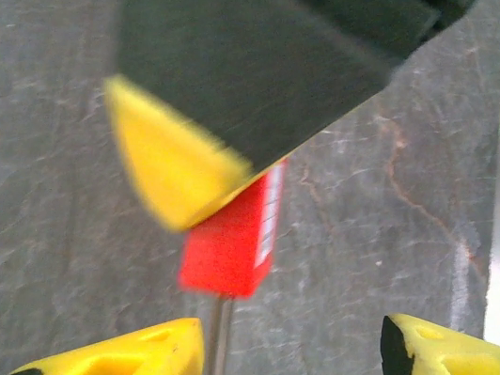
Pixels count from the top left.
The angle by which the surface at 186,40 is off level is 40 deg.
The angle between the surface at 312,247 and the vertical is 90 deg.
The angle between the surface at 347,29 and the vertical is 67 deg.
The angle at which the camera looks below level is 67 deg.
